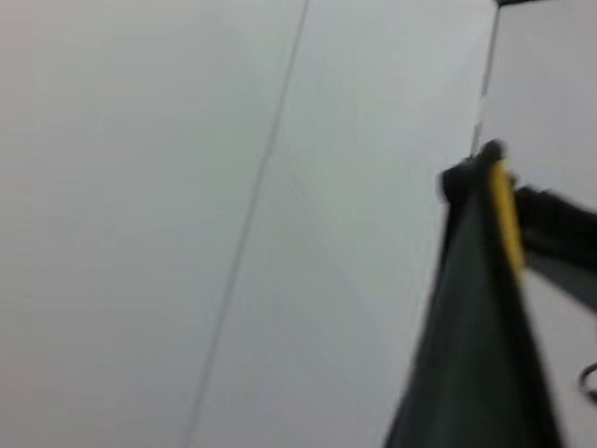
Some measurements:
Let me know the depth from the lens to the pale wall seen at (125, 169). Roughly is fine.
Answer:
56 centimetres.
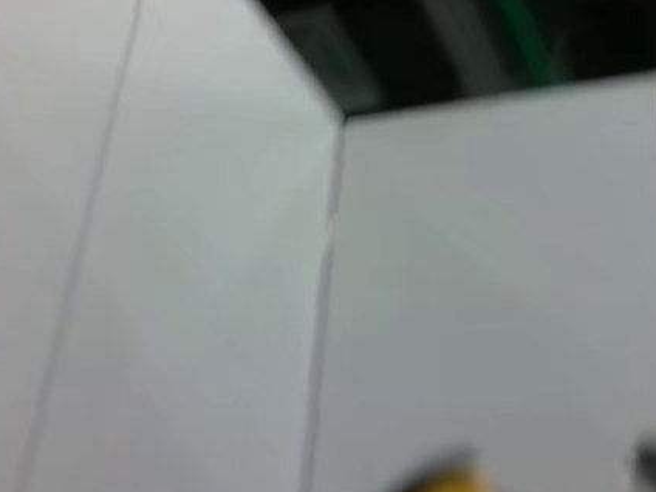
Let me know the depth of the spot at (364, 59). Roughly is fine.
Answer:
343 centimetres.
